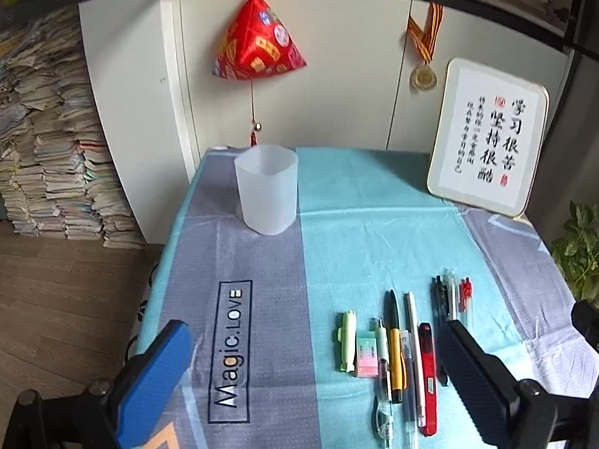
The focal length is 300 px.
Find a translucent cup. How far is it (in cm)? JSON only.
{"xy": [274, 206], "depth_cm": 36.9}
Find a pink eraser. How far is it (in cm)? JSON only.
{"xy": [365, 339], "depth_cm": 29.6}
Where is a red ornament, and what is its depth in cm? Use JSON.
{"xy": [258, 48], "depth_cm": 46.9}
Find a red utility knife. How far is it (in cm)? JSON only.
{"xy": [425, 333], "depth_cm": 29.6}
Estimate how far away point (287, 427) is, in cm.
23.2
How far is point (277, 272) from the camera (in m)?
0.357
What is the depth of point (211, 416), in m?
0.230
